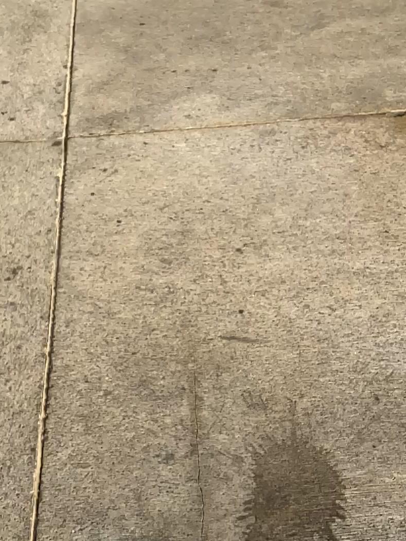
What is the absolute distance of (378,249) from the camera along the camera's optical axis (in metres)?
1.83

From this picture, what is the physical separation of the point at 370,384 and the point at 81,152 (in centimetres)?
110

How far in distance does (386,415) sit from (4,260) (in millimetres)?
907

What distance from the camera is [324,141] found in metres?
2.23

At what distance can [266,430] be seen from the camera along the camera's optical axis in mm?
1422

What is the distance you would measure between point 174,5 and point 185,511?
2282 mm

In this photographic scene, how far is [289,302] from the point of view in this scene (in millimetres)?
1690

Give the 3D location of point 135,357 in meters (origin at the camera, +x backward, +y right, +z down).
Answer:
(-1.58, -0.13, 0.17)

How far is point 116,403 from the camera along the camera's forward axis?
1485 mm

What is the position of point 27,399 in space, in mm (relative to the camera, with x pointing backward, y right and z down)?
(-1499, -321, 235)

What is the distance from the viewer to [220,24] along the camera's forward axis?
2.92 meters

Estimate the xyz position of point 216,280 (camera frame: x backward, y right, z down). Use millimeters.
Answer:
(-1759, 28, 20)

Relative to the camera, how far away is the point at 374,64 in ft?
8.56

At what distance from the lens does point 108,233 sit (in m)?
1.91

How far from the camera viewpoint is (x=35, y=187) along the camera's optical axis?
2088mm

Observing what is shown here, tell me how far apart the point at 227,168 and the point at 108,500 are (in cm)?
106
